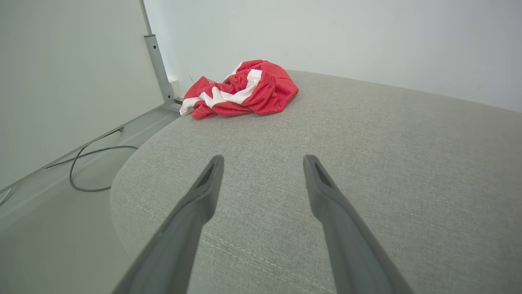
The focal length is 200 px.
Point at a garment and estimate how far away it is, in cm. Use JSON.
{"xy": [245, 90], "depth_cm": 30.6}
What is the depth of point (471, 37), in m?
0.464
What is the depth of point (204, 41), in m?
0.801
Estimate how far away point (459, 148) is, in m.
0.248
